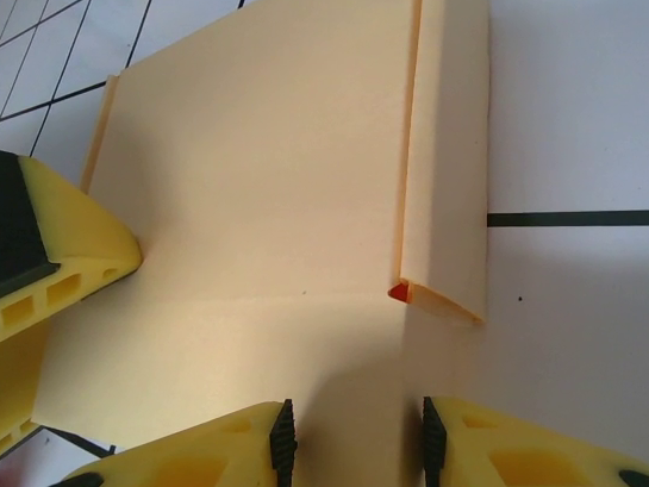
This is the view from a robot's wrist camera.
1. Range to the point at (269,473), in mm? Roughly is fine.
76
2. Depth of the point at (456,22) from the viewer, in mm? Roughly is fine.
120
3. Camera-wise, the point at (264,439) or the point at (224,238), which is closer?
point at (264,439)
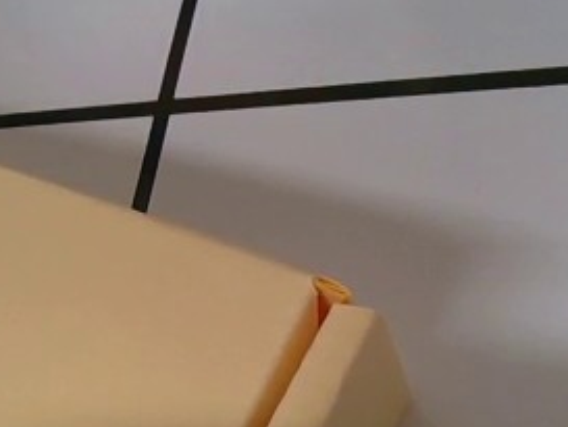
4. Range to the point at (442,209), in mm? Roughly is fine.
148
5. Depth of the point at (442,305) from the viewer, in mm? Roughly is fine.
139
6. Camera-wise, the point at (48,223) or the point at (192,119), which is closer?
point at (48,223)
